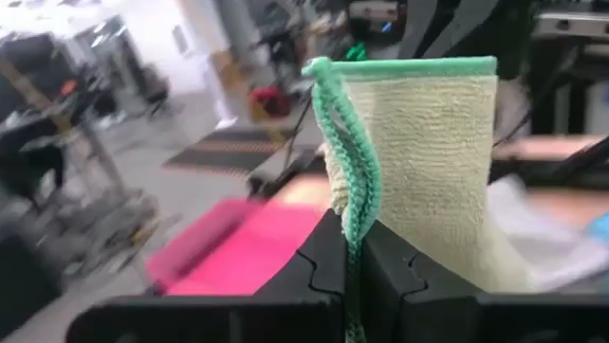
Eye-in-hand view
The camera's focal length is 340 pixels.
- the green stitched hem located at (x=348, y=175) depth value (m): 0.09
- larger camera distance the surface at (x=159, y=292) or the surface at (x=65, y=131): surface at (x=65, y=131)
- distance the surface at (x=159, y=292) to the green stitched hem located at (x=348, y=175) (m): 0.53
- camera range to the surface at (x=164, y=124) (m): 4.65
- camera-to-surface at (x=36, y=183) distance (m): 2.67
